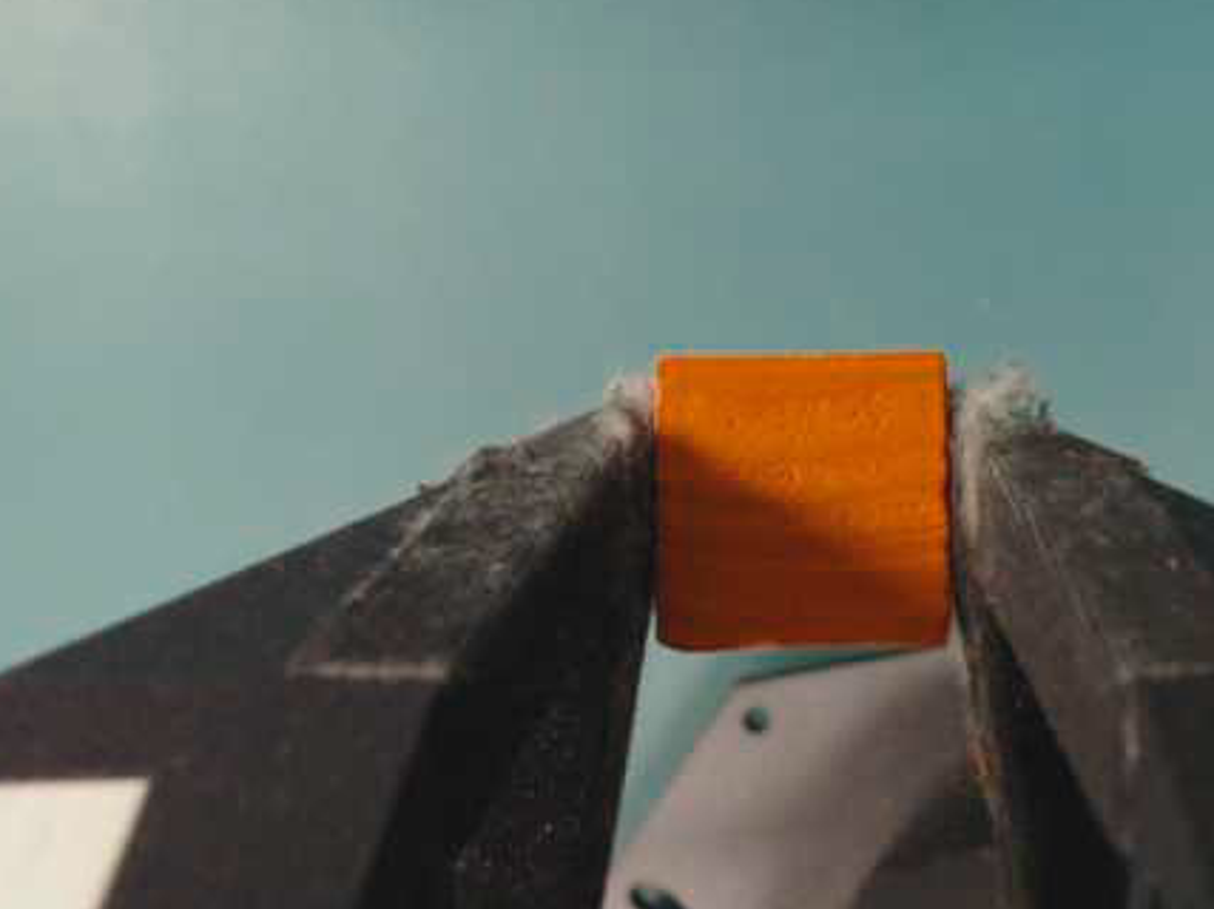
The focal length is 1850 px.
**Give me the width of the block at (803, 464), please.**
The block at (803, 464): about 0.9 inches.

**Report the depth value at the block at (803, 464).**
About 6.0 inches.

